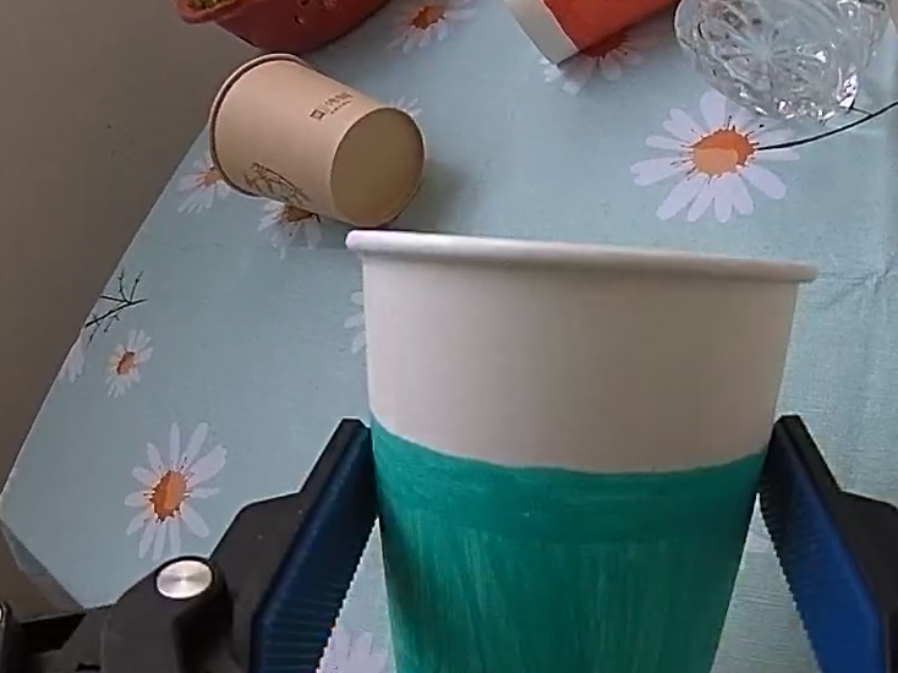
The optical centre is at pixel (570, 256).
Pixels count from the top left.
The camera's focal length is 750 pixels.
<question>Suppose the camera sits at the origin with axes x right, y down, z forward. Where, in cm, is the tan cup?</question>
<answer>(-9.9, -3.8, 28.9)</answer>
